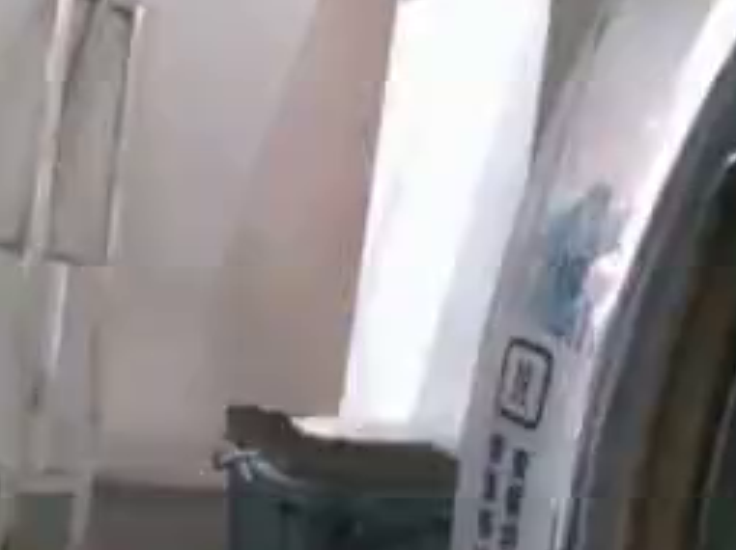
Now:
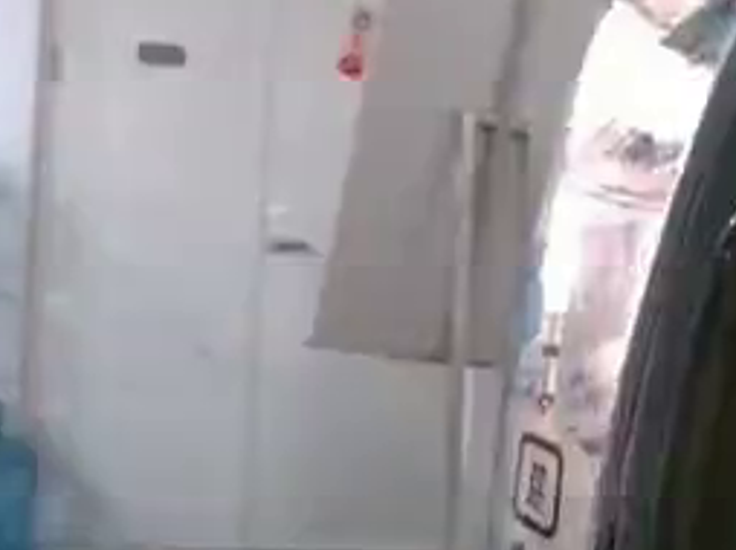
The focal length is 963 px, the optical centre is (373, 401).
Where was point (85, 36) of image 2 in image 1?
out of view
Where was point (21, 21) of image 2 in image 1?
out of view
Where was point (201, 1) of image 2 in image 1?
out of view
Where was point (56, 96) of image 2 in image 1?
out of view
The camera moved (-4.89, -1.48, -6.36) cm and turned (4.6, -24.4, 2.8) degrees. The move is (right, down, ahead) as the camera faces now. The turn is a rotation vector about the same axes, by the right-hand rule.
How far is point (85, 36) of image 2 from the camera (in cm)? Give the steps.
Same point in image 1: out of view, so can't triangulate
Depth ≈ 328.5 cm
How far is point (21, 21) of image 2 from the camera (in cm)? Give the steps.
Same point in image 1: out of view, so can't triangulate
Depth ≈ 323.9 cm
